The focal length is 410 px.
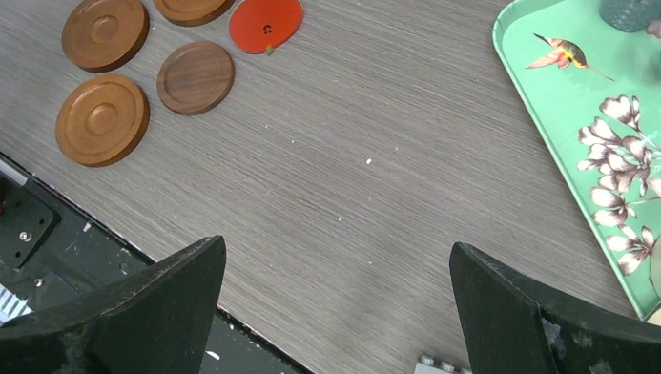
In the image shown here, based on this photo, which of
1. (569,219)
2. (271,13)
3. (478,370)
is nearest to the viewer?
(478,370)

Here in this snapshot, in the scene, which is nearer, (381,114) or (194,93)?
(381,114)

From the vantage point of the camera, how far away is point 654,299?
1.025ft

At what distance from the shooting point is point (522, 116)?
0.382 meters

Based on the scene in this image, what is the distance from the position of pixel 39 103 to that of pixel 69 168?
0.102m

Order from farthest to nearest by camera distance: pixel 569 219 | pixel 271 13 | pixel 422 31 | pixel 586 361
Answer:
pixel 271 13
pixel 422 31
pixel 569 219
pixel 586 361

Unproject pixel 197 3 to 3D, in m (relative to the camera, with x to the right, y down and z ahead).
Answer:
(-0.153, -0.213, 0.489)

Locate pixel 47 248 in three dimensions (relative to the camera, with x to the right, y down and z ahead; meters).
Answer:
(-0.299, 0.065, 0.437)

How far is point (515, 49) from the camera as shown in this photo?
0.399 m

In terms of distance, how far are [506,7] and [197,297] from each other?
42.7 cm

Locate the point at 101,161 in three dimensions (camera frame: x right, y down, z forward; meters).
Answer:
(-0.245, -0.027, 0.447)

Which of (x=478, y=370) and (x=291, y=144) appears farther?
(x=291, y=144)

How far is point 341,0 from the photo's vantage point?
1.512 feet

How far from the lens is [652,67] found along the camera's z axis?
0.367m

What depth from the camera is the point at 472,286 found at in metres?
0.122

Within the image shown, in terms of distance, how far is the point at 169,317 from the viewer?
104 millimetres

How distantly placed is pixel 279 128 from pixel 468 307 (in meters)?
0.331

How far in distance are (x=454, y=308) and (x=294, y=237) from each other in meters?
0.158

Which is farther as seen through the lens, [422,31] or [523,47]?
[422,31]

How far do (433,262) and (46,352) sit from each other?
1.077 feet

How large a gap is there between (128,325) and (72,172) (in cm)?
45.2

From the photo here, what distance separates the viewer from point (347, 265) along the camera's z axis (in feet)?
1.221

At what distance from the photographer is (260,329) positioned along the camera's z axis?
370 millimetres
